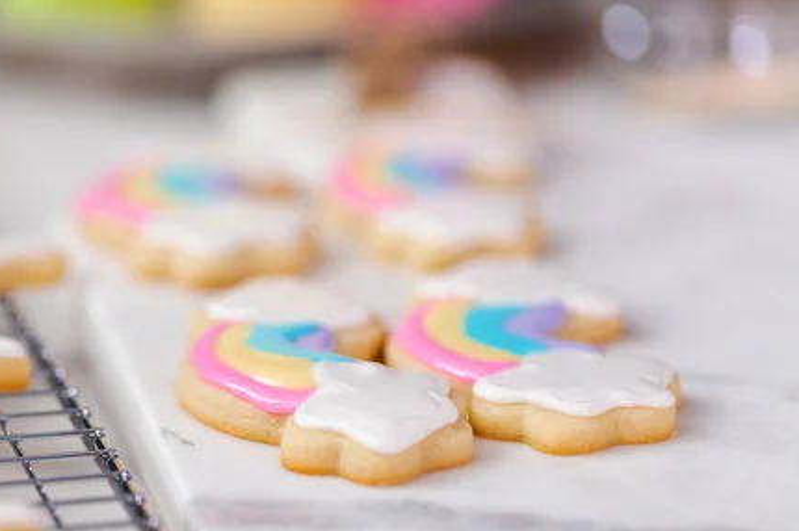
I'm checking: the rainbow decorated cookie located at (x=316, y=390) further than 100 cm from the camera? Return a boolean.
false
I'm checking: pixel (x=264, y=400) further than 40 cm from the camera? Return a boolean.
true
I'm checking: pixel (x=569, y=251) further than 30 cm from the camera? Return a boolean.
true
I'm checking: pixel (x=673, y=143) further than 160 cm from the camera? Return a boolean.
false
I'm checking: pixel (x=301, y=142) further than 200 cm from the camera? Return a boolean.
false
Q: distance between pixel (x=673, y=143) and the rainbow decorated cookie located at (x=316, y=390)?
29.3 cm
